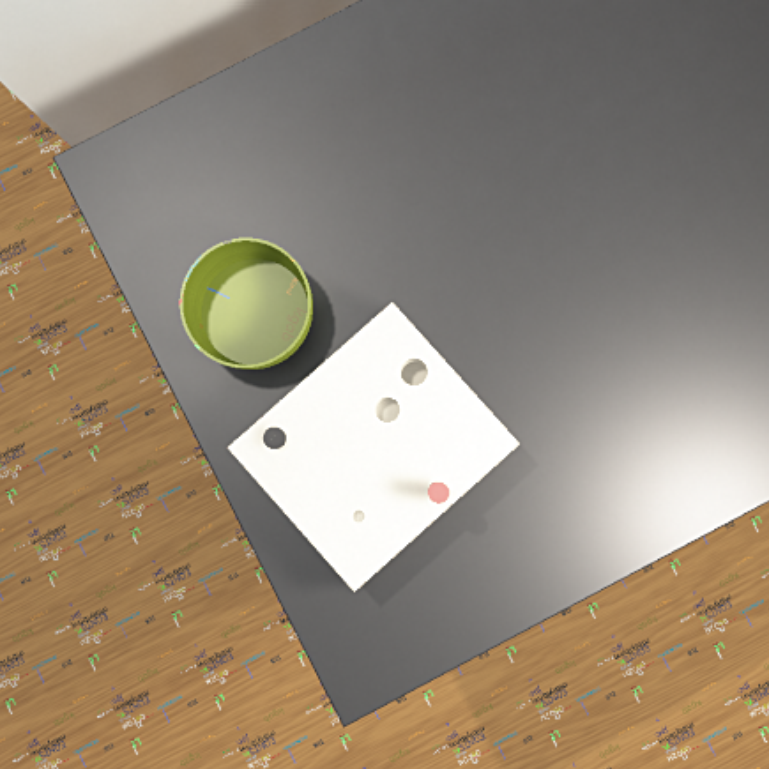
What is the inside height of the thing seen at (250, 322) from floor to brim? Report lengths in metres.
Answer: 0.050
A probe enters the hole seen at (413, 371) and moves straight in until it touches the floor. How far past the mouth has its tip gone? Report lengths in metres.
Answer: 0.030
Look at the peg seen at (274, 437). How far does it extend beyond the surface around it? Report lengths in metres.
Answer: 0.008
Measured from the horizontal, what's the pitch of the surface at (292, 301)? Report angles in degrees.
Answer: 0
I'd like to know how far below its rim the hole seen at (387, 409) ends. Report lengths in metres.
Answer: 0.018
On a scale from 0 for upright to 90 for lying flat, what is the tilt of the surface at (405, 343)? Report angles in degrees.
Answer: 90
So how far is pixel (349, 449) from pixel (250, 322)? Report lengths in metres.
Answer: 0.177
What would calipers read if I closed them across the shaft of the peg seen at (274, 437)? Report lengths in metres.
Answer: 0.021
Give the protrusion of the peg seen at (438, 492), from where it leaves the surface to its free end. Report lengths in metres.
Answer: 0.040
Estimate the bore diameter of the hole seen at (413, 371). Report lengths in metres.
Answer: 0.026
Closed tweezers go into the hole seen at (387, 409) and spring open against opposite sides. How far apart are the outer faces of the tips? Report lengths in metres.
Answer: 0.024
